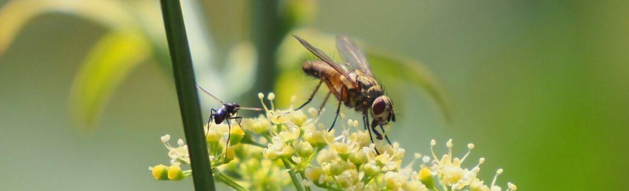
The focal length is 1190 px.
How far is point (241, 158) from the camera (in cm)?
7.2
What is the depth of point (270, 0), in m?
0.091
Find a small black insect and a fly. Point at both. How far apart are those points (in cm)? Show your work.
Small black insect: pixel (225, 114), depth ≈ 7.1 cm
Fly: pixel (351, 84), depth ≈ 8.8 cm
Gap in the image plane ≈ 0.8 cm
Depth gap = 8.8 - 7.1 = 1.7 cm
Total distance = √(gap in the image plane² + depth gap²) = √(0.8² + 1.7²) = 1.9 cm
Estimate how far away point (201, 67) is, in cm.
9.3
